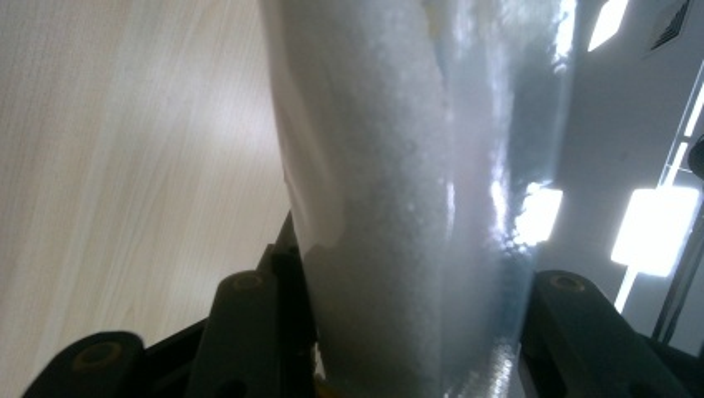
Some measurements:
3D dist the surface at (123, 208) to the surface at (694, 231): 9.7 feet
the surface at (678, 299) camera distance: 7.0 feet
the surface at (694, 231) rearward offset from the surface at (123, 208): 6.4 feet
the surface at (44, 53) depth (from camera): 0.5 feet
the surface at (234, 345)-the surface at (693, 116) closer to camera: the surface at (234, 345)
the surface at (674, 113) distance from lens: 8.1 feet
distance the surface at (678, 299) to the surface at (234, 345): 9.5 feet
